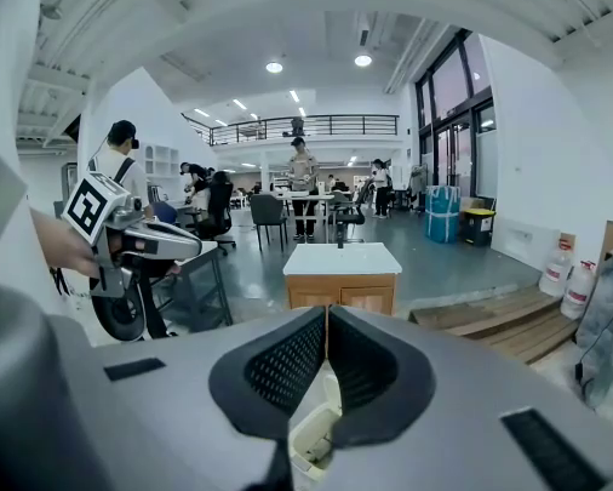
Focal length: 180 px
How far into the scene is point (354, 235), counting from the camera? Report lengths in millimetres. 3184 millimetres
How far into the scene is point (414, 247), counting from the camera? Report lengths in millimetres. 2406 millimetres
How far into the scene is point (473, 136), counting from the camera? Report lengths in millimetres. 2407 millimetres
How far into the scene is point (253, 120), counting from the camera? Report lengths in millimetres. 6465 millimetres
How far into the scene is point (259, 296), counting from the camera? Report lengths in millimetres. 1575 millimetres
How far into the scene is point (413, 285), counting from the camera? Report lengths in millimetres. 1517 millimetres
